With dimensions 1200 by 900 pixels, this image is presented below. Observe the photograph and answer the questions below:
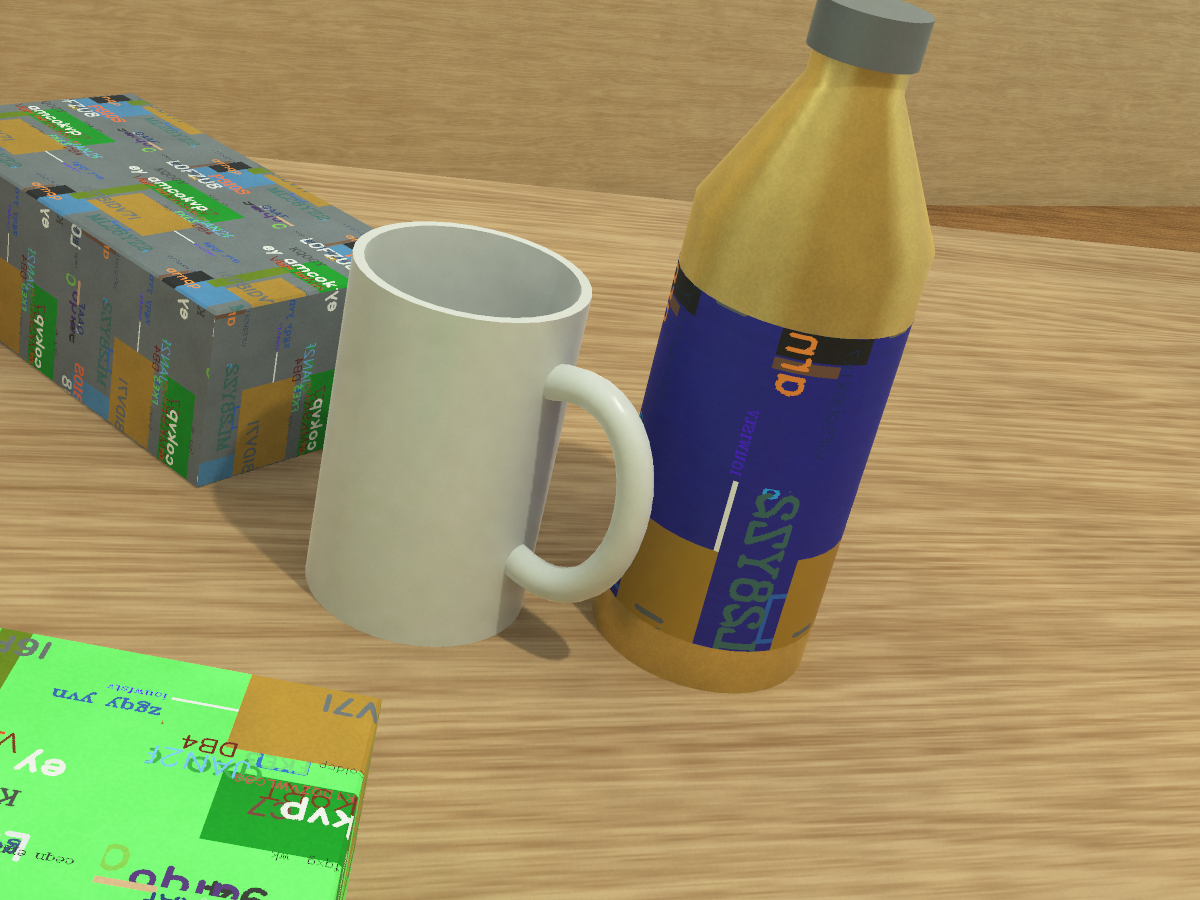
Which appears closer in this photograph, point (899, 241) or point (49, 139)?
point (899, 241)

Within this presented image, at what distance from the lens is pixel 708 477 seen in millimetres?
437

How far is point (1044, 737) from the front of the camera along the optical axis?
48.2cm

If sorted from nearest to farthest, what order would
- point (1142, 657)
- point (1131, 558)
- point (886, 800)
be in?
point (886, 800) → point (1142, 657) → point (1131, 558)

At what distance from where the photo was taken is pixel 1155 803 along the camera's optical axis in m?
0.464

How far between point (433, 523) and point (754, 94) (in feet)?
10.106

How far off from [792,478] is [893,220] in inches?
2.90

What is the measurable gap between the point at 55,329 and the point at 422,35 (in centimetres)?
252.4

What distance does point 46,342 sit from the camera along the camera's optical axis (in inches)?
21.23

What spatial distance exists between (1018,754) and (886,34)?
0.693 feet

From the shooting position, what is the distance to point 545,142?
319.9 cm

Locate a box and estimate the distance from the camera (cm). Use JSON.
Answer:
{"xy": [170, 282], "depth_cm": 48.8}

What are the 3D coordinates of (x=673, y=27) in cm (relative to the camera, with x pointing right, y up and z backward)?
(14.6, 83.9, -321.2)

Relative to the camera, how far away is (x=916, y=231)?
41.7 centimetres

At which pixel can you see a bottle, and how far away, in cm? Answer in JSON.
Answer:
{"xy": [778, 361], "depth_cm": 41.8}

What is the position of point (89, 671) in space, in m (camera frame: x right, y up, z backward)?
(-0.097, -0.042, -0.307)

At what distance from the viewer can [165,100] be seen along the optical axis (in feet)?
9.095

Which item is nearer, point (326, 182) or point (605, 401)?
point (605, 401)

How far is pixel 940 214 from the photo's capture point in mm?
3777
